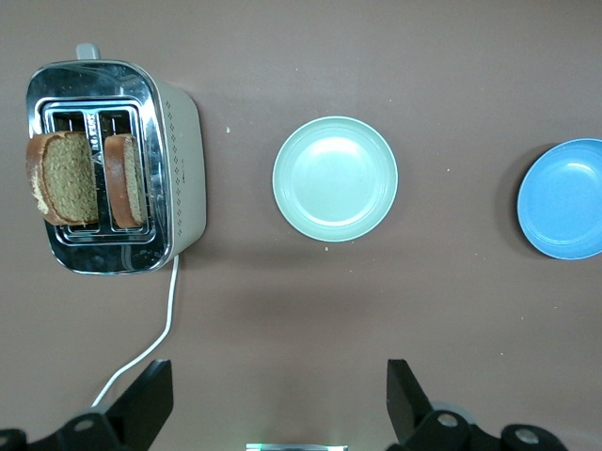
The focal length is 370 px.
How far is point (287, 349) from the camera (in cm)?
66.1
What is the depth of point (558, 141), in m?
0.592
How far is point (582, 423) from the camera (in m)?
0.689
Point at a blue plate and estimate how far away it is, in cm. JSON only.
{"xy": [565, 199], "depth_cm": 60.3}
